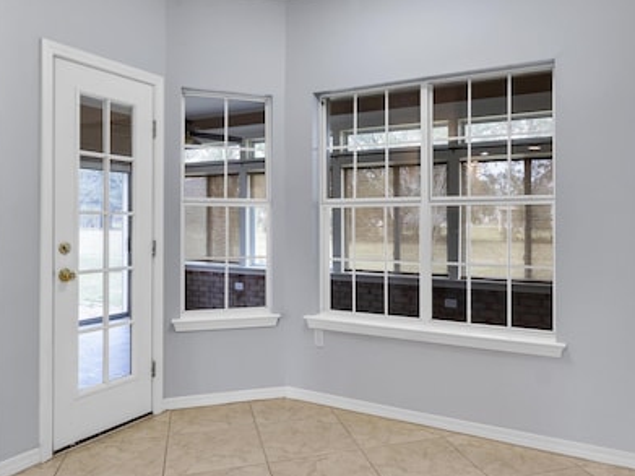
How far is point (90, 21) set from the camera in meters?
3.00

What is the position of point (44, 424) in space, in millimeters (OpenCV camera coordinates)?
(-1426, 984, 2802)

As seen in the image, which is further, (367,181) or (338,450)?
(367,181)

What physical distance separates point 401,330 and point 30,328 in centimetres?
207

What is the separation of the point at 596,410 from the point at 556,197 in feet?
3.83

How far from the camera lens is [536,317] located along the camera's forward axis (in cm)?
291

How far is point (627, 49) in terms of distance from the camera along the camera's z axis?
2.49 meters

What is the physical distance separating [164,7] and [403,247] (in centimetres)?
225

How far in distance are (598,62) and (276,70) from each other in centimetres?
206

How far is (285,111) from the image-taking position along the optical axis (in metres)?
3.61

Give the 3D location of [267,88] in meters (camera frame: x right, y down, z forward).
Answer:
(-0.34, -1.05, 3.61)

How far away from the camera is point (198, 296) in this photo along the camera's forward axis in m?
3.77

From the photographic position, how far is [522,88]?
2.94m

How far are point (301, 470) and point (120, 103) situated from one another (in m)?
2.36

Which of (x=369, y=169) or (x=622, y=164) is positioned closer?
(x=622, y=164)

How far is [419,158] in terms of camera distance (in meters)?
3.28

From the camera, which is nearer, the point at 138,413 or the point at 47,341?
the point at 47,341

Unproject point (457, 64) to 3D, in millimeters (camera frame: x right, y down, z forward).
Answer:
(844, -1042, 2991)

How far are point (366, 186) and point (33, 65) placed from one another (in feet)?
6.60

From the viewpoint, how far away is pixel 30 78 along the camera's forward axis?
2.72 metres

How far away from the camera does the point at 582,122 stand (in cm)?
262
